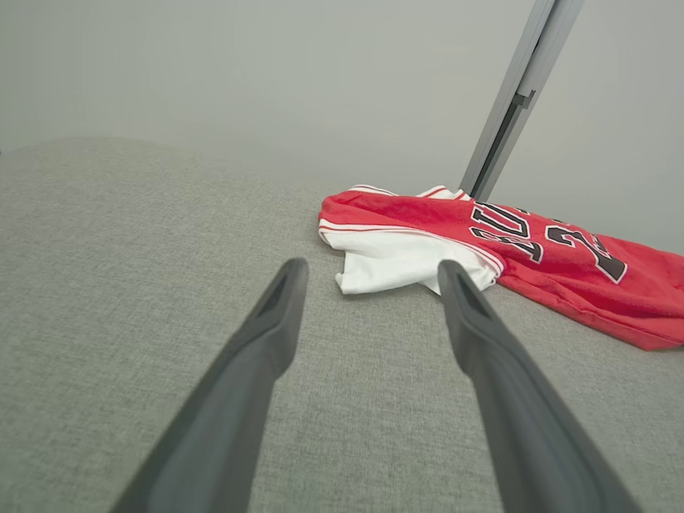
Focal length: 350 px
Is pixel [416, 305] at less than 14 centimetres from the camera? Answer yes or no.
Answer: No.
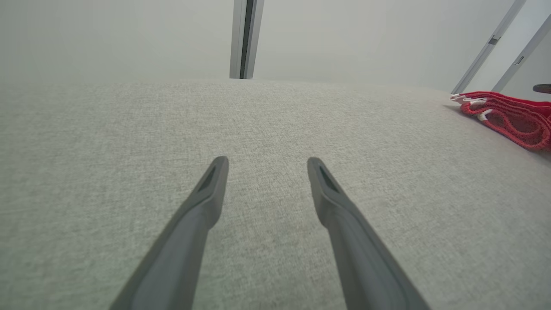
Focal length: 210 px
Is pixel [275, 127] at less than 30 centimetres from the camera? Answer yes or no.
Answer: Yes.
